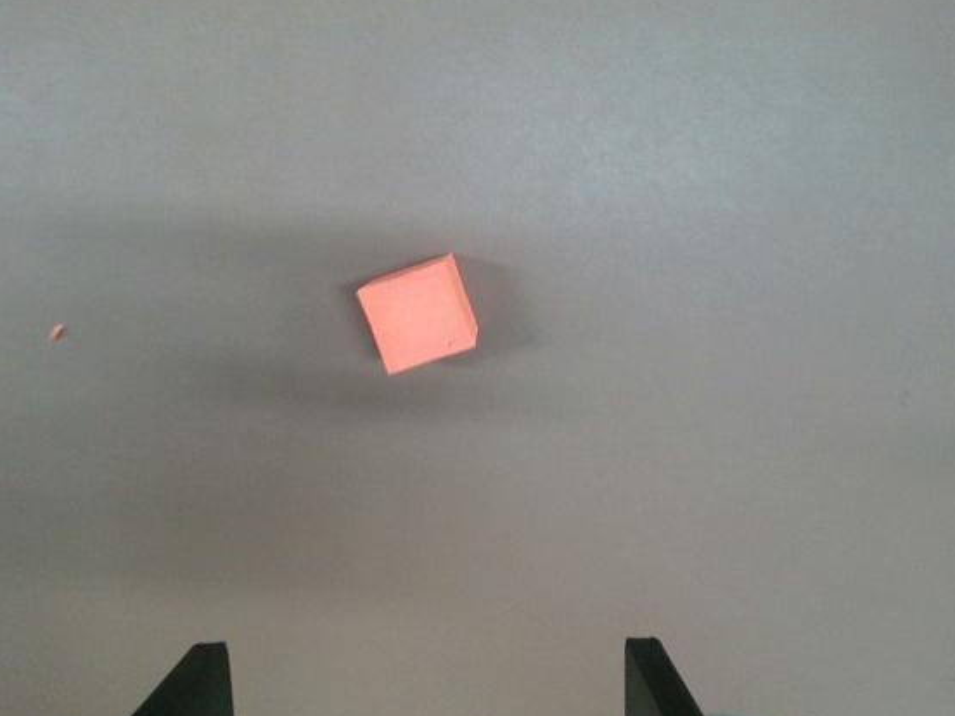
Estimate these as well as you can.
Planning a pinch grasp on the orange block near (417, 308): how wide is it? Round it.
3 in

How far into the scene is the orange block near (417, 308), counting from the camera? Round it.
17 in

